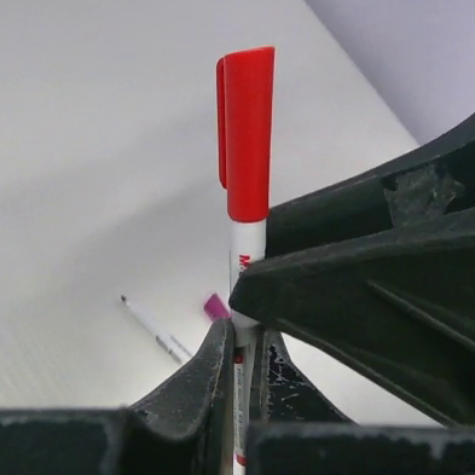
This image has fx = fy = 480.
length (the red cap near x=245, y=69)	1.6 in
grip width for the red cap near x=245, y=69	0.4 in
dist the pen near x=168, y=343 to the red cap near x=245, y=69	9.9 in
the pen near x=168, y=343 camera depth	12.9 in
